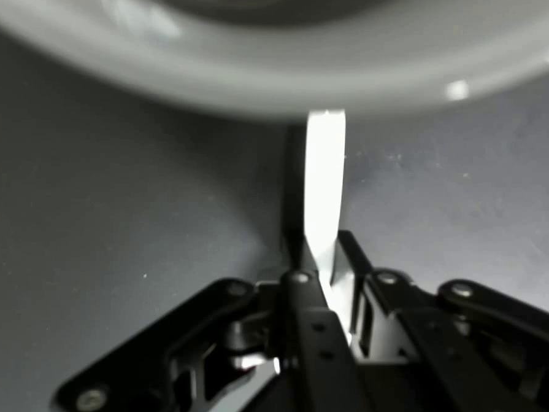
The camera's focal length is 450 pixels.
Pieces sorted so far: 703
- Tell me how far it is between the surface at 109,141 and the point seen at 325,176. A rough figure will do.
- Looks like 8 centimetres.
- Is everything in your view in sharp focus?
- No, the image is soft, and the rim at the top is noticeably blurry.
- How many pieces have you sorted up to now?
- I have sorted 703 pieces so far.
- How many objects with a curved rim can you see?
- Just one.
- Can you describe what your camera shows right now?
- My black gripper is at the bottom of the view, with a thin, pale, flat strip between its fingers. Beyond it is the curved, glossy rim of a grey round object, partly out of frame. Everything is above a plain dark grey surface.
